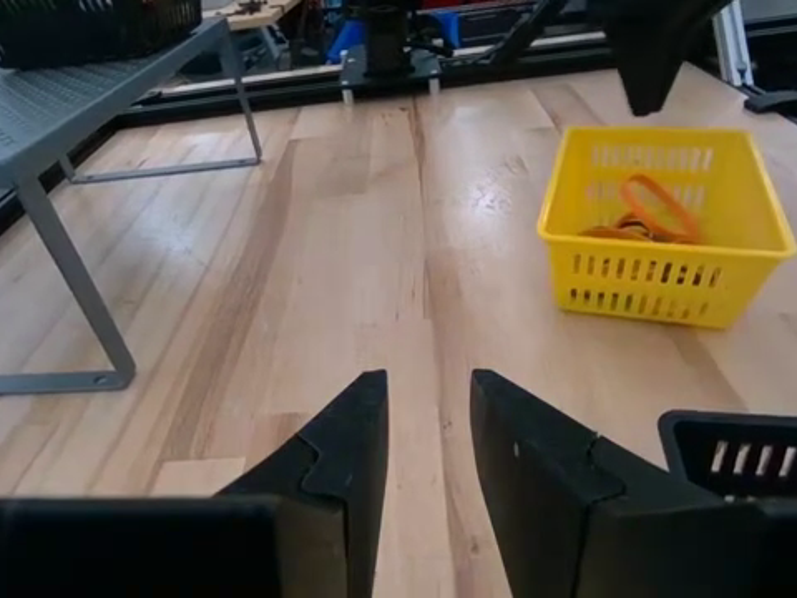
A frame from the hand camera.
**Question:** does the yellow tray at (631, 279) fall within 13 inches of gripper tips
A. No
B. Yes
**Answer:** B.

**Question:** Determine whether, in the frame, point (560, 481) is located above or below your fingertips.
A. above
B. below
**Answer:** B.

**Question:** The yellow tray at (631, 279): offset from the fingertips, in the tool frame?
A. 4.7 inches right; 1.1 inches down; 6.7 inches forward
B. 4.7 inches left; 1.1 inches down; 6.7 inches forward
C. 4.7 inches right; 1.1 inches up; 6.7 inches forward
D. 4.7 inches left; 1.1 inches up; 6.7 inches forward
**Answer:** A.

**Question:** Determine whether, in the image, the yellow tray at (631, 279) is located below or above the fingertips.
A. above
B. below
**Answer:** A.

